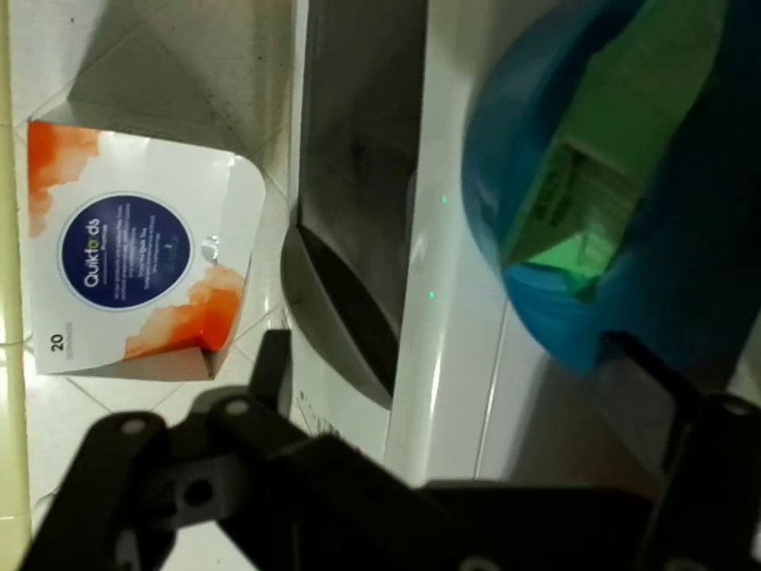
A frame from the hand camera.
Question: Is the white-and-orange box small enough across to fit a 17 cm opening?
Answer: yes

